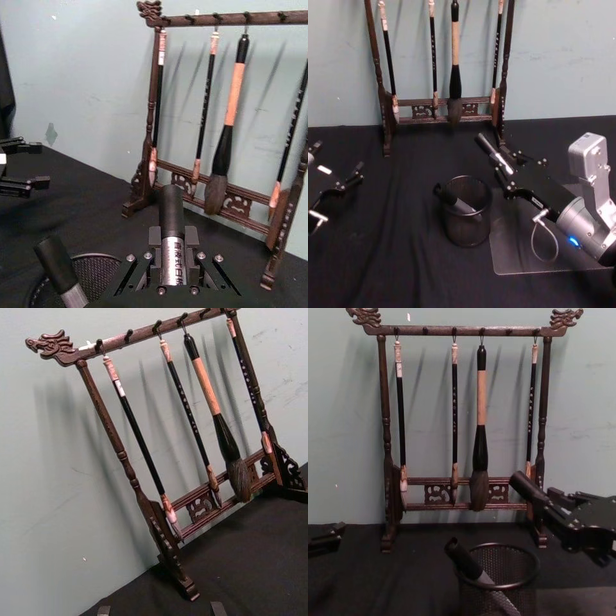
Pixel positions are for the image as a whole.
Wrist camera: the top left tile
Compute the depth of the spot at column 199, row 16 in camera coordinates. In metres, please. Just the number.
0.346
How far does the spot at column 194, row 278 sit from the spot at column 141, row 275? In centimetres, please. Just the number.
3.0
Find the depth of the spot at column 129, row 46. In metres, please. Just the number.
0.526
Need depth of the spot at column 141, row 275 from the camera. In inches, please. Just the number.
4.9
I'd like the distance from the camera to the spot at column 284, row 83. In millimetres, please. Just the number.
354
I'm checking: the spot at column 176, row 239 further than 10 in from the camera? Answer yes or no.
No.
